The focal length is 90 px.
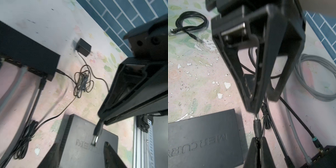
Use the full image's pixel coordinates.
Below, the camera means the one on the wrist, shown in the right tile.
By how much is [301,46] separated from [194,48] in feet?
1.085

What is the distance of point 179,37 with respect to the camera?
329 mm

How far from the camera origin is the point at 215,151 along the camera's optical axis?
0.177 metres

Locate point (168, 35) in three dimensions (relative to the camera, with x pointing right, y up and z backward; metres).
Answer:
(-0.265, 0.145, -0.325)

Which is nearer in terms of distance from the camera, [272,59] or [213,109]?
[272,59]

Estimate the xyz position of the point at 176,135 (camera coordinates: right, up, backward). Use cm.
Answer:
(-14.0, -9.0, -18.2)

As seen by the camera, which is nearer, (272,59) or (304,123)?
(272,59)

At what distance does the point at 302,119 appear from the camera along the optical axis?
25.6cm

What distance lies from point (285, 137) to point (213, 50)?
1.061 ft

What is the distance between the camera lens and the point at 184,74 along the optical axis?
0.269 meters

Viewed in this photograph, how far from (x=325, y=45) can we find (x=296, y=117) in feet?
1.433

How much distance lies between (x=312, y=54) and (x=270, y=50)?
430mm

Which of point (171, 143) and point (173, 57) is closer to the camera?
point (171, 143)

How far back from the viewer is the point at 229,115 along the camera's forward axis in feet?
0.692

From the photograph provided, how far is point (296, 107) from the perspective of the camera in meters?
0.271

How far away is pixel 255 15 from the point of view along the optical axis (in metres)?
0.064

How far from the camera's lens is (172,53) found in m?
0.296
